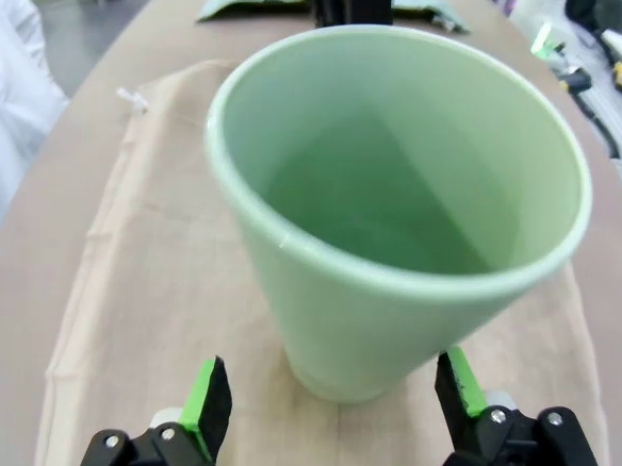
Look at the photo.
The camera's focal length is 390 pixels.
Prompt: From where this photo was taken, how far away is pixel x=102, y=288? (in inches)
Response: 9.0 inches

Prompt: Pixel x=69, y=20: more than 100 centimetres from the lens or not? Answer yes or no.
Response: Yes

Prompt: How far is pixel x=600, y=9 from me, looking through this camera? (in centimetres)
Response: 156.0 centimetres

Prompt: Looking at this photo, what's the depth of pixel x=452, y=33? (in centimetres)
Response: 46.2 centimetres

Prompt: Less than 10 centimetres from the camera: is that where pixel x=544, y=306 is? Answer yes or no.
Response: No

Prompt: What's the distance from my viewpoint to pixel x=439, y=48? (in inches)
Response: 3.9 inches

